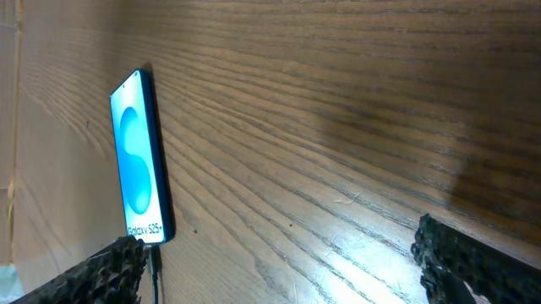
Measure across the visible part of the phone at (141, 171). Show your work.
Actual span ~ 15.8 cm
Edge pixels: (128, 76), (152, 243)
Span in the image = sqrt((152 - 128)**2 + (243 - 76)**2) = 169 px
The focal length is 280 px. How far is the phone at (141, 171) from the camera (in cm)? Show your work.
Depth = focal length * actual span / span in the image = 280 * 15.8 / 169 = 26.2 cm
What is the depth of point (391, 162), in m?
0.12
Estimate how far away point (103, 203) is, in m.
0.33
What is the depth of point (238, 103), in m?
0.18
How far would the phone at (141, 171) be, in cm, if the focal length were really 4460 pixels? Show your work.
Depth = focal length * actual span / span in the image = 4460 * 15.8 / 169 = 417.0 cm
